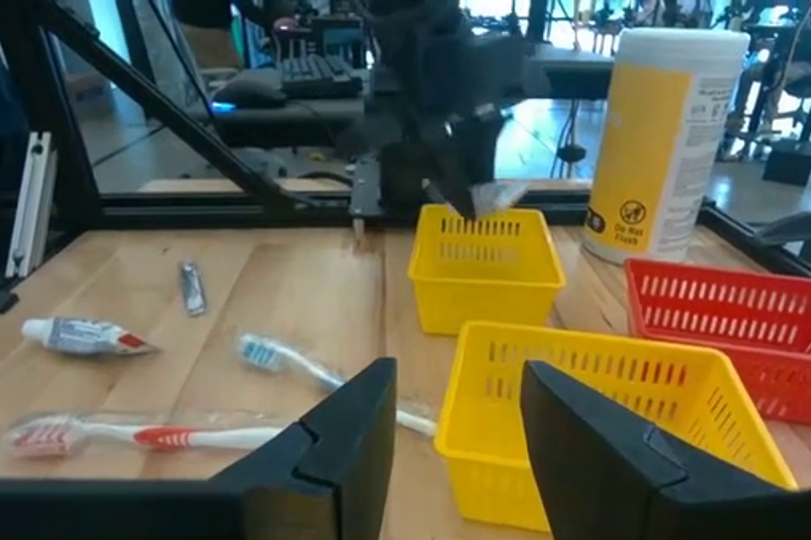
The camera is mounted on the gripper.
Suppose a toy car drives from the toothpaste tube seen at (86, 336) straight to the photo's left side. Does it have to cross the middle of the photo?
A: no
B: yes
A: no
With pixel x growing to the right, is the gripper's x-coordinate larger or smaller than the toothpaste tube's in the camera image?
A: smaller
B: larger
B: larger
